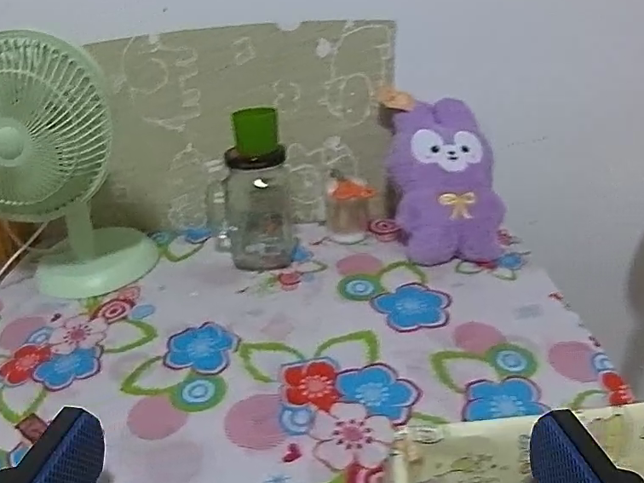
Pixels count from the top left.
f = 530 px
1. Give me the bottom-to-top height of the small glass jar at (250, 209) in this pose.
Approximately 127mm.
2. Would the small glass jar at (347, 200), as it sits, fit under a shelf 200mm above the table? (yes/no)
Yes.
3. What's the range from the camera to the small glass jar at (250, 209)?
Approximately 596mm.
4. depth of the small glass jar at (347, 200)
Approximately 639mm.
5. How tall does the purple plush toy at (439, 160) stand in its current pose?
Approximately 156mm.
